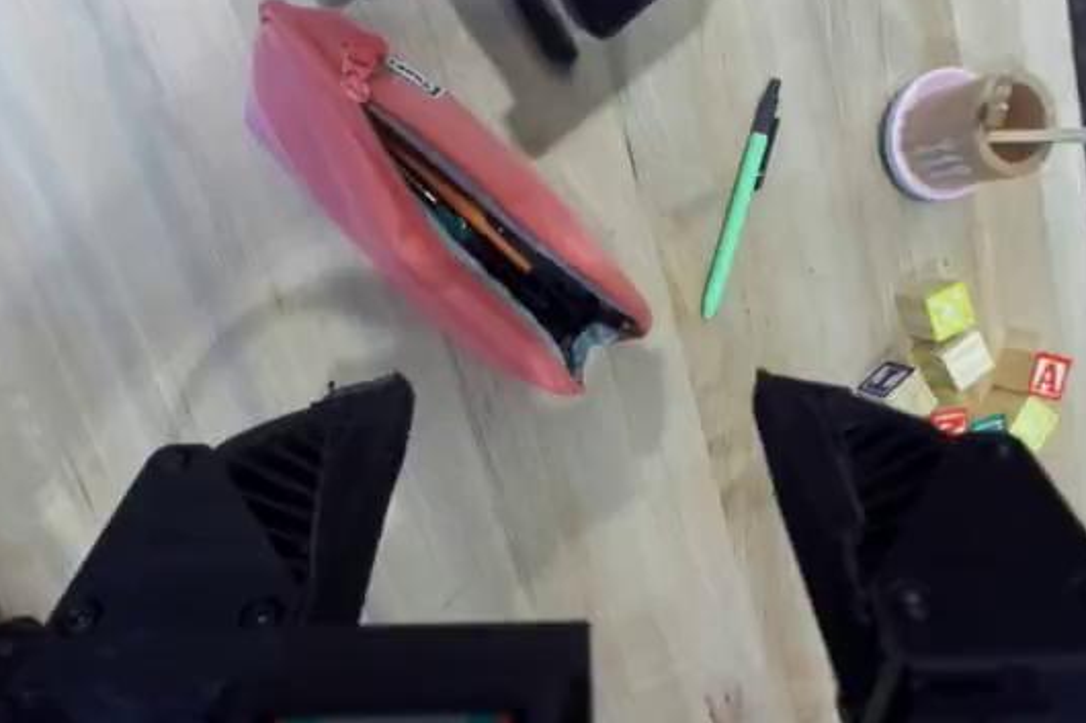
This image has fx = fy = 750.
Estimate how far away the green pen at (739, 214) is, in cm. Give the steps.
Actual span ≈ 14.6 cm
Edge pixels: (709, 318), (778, 80)
Apparent span = sqrt((778 - 709)^2 + (318 - 80)^2) = 248 px
Distance = focal length * actual span / apparent span = 750 * 14.6 / 248 = 44.2 cm
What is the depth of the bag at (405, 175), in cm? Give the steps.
Actual span ≈ 20.7 cm
Edge pixels: (257, 39), (591, 345)
Apparent span = sqrt((591 - 257)^2 + (345 - 39)^2) = 453 px
Distance = focal length * actual span / apparent span = 750 * 20.7 / 453 = 34.3 cm
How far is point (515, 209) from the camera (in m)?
0.339
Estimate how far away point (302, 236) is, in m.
0.398
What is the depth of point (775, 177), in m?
0.458
